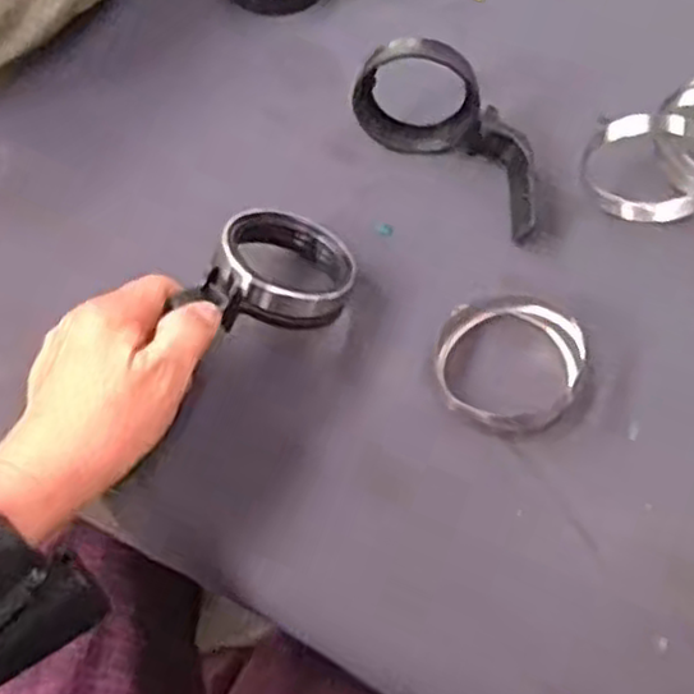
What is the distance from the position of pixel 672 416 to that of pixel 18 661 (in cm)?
30.9

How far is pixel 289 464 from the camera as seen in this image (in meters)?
0.422

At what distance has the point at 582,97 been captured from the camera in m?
0.528

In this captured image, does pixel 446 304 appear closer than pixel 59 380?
No

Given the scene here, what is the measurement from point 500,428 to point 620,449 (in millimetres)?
56

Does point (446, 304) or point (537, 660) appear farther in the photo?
point (446, 304)

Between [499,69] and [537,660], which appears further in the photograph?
[499,69]

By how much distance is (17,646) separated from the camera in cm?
37.2

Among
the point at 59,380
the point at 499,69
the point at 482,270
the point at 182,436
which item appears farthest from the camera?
the point at 499,69

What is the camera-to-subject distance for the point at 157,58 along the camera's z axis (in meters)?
0.556

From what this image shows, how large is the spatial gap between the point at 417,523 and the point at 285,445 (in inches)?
2.79

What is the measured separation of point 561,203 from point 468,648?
0.234 meters

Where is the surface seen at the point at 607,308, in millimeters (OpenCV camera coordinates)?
(134, -21, 455)

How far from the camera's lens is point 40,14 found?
514 millimetres

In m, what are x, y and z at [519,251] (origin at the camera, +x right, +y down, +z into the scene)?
(0.094, -0.053, 0.478)

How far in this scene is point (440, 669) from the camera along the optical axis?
0.393m

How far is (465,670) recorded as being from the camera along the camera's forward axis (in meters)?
0.391

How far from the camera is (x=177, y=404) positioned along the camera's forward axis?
0.375 metres

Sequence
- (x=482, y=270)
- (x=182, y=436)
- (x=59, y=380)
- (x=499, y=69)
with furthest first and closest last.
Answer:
(x=499, y=69), (x=482, y=270), (x=182, y=436), (x=59, y=380)

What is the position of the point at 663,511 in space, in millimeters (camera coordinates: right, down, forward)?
(141, 72, 404)

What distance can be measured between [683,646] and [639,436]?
0.092 m

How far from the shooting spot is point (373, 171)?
0.519 m

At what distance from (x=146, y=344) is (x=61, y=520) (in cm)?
7.6
